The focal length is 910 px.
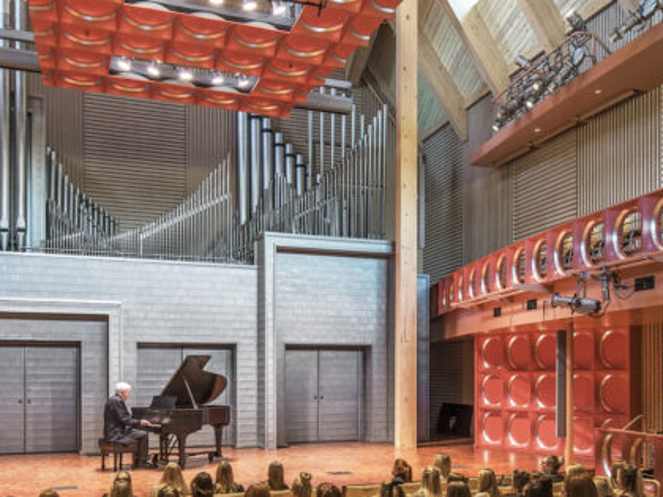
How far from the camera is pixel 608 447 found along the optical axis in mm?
11225

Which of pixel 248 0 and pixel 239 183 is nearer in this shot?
pixel 248 0

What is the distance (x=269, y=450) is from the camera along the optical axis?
14.5 meters

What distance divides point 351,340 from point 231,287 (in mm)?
2214

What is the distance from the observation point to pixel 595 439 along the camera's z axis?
502 inches

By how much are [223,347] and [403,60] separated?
17.6 feet

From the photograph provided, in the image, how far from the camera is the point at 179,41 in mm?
9597

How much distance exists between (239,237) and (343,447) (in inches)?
150

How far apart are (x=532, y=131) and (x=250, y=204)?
15.2 feet

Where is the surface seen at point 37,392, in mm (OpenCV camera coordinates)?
(-4374, 2106, 13931)

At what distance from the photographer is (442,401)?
17582 millimetres

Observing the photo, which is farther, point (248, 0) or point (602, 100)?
point (602, 100)

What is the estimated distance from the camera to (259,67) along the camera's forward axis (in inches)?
413

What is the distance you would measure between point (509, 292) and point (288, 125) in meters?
5.87

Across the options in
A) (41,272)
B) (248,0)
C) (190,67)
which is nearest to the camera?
(248,0)

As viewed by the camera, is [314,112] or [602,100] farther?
[314,112]

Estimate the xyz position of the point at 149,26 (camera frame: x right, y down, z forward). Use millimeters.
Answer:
(-1850, -2270, 9152)

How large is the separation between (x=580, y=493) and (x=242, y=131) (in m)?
10.8

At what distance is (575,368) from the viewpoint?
530 inches

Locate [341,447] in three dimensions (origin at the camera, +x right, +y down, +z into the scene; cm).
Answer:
(18, 319, 1508)

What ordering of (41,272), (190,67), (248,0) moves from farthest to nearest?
(41,272) → (190,67) → (248,0)

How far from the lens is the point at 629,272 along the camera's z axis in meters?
9.80

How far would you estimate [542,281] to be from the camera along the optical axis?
11381 mm
